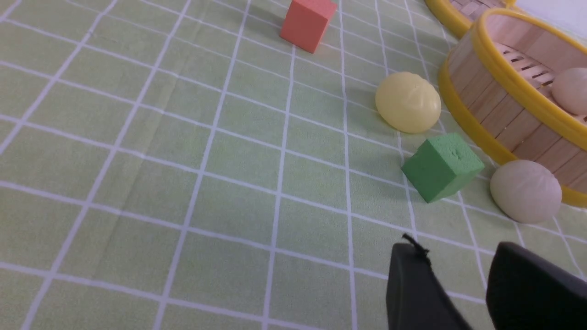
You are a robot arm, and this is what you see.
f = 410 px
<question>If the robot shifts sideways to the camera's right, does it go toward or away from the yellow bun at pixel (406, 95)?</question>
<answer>toward</answer>
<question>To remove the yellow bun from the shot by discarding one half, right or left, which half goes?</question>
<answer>right</answer>
